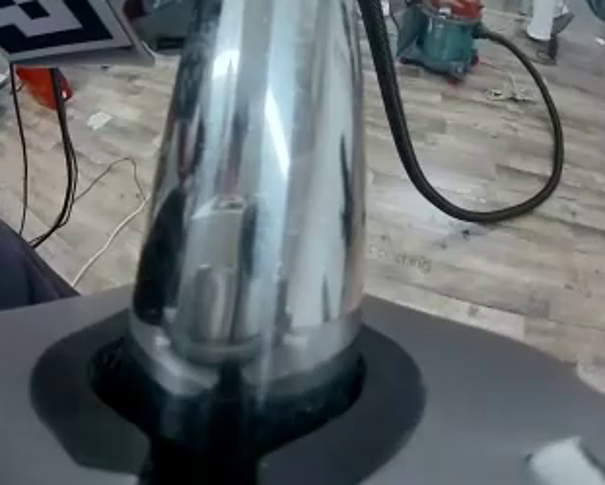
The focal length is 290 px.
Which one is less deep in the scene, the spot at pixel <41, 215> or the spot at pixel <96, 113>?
spot at pixel <41, 215>

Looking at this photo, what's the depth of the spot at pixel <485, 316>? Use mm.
923

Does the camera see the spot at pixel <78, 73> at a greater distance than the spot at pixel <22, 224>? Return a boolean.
true

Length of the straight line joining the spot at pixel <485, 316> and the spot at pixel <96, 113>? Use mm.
2070

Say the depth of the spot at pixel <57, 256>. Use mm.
972

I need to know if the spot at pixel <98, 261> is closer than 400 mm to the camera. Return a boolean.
false

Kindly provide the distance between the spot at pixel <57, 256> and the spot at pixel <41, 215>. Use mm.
276

